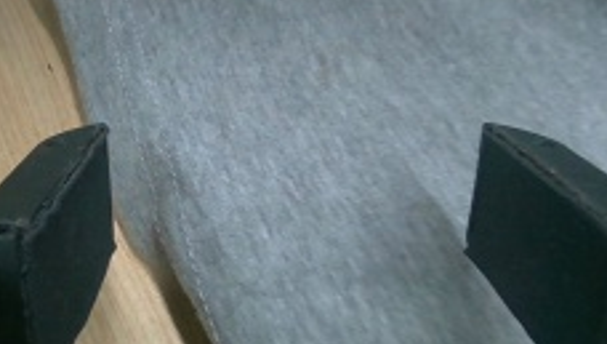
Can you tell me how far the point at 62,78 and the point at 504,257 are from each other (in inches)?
4.31

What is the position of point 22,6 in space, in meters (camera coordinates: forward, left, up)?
(0.149, 0.077, 0.045)

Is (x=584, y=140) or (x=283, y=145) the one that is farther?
(x=584, y=140)

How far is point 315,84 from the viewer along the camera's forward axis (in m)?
0.139

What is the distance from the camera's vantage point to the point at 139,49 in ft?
0.443

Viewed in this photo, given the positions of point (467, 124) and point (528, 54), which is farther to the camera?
point (528, 54)

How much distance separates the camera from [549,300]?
0.271 feet

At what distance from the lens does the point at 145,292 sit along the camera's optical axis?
12.0 centimetres

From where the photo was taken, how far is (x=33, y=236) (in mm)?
64

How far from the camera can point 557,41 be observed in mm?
160

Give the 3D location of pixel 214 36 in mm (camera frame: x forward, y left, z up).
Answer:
(139, 22, 34)

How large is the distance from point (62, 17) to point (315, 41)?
2.51 inches

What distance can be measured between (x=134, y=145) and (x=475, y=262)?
6.7 centimetres

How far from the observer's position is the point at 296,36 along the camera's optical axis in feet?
0.474

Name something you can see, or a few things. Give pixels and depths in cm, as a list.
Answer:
- stitched hem (134, 153): 11.3 cm

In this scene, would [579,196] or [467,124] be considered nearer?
[579,196]

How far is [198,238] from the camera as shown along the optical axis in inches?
4.17
